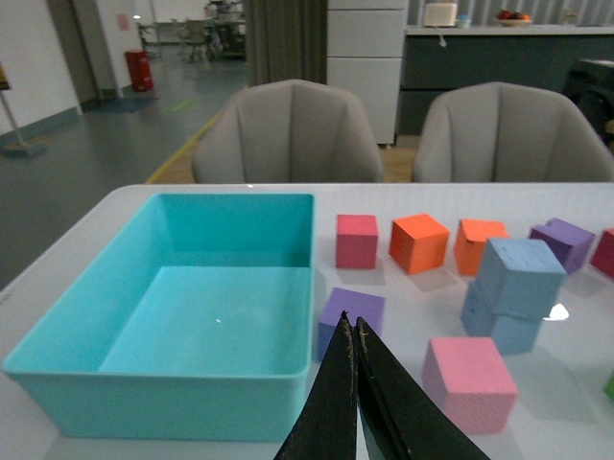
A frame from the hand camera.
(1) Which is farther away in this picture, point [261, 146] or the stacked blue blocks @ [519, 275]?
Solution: Point [261, 146]
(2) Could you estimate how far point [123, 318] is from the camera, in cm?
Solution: About 45.4 centimetres
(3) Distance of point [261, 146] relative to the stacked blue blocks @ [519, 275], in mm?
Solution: About 763 millimetres
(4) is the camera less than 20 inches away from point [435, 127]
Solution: No
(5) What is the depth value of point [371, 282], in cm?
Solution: About 53.8 centimetres
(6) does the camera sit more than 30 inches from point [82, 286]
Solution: No
